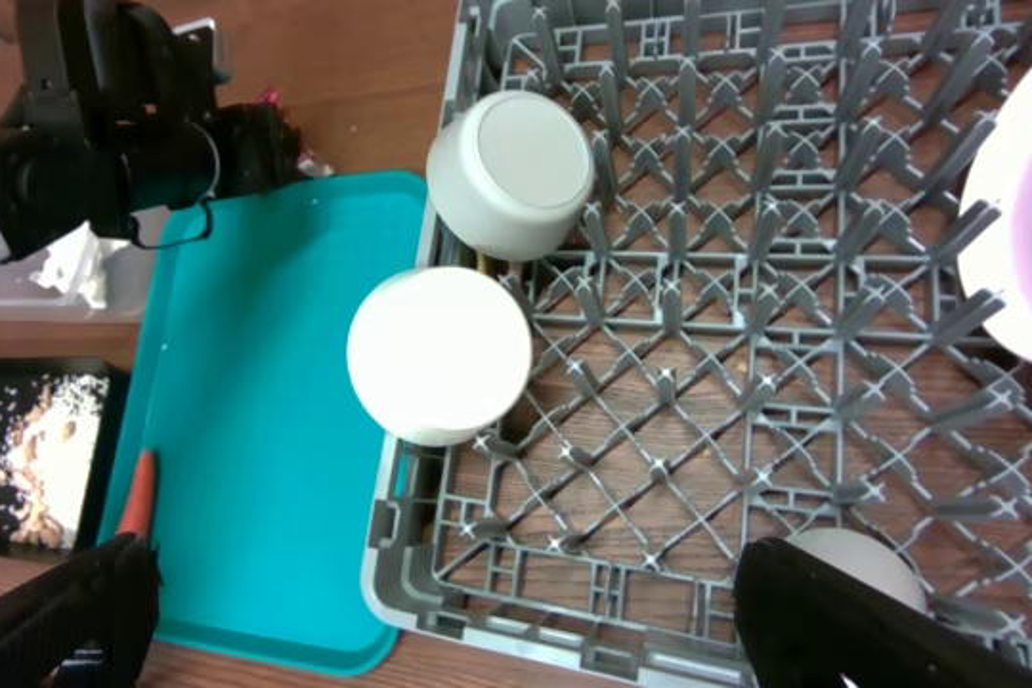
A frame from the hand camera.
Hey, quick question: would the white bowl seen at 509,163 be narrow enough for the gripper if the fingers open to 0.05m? no
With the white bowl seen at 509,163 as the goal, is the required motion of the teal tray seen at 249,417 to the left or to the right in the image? right
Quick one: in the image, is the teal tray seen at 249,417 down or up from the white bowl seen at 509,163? down
